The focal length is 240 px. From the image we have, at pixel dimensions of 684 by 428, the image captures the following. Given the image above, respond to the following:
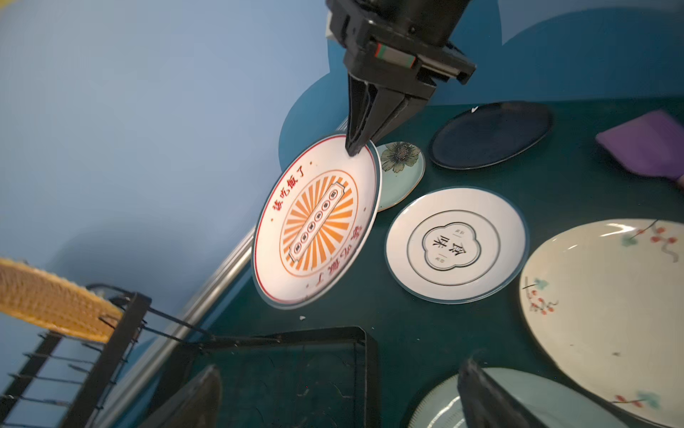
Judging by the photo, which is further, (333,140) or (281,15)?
(281,15)

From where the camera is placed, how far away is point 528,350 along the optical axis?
0.274 metres

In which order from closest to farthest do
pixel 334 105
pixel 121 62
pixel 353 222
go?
pixel 353 222 < pixel 121 62 < pixel 334 105

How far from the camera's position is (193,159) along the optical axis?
1.449 feet

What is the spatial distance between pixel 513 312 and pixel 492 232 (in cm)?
11.4

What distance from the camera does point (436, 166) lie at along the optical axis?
1.625ft

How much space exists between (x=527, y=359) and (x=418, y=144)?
1.439ft

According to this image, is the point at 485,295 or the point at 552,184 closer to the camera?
the point at 485,295

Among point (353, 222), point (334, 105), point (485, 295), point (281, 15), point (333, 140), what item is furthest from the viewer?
point (334, 105)

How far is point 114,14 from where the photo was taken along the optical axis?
1.086ft

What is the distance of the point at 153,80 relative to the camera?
0.375 meters

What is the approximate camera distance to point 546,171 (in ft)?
1.246

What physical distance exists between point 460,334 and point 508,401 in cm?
28.1

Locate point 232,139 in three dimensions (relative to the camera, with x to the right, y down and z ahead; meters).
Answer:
(-0.208, -0.177, 0.474)

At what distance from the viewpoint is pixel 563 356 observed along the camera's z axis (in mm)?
253

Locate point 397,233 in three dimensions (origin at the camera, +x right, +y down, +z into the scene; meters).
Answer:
(0.109, -0.003, 0.431)

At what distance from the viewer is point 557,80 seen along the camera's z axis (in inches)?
18.50

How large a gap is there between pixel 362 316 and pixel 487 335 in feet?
0.566

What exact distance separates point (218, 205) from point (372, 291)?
1.143 ft

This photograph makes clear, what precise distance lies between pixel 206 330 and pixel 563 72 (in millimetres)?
875

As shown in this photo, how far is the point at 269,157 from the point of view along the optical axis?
1.746 feet

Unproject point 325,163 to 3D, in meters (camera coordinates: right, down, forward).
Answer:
(-0.013, -0.072, 0.259)
